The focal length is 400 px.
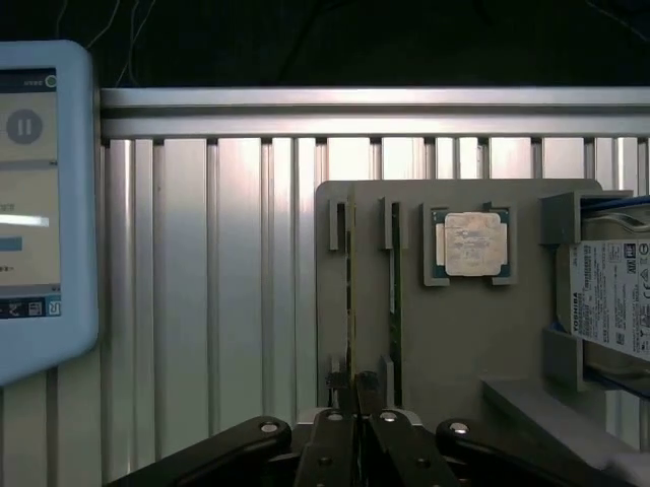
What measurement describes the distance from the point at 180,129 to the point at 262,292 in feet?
0.442

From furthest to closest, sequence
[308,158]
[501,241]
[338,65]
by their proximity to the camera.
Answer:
[338,65], [308,158], [501,241]

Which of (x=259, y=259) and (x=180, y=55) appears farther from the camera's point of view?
(x=180, y=55)

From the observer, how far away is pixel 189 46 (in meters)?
1.152

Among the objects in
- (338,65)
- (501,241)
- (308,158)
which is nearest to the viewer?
(501,241)

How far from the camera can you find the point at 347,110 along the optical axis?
296 millimetres

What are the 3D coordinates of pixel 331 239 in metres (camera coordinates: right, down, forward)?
(0.005, -0.006, 0.274)

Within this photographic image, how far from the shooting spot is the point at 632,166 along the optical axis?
295 millimetres

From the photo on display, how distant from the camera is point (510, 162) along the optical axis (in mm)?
293

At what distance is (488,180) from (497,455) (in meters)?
0.235

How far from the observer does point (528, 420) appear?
0.222 m

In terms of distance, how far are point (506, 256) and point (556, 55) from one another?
1.170 meters

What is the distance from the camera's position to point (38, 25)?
1173mm

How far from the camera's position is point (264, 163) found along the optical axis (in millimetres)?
297

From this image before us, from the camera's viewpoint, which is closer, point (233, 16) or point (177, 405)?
point (177, 405)

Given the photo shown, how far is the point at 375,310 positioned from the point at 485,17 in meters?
1.190

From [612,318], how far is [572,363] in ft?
0.148

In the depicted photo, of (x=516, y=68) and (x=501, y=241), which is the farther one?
(x=516, y=68)

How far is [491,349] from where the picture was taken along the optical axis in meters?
0.284

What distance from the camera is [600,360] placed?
0.768 ft

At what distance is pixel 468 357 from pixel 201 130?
0.834 feet

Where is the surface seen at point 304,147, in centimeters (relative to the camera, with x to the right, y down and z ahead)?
(-1.5, -7.4, 29.4)

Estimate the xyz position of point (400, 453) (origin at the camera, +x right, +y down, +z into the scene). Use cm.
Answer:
(1.7, 4.4, 8.6)
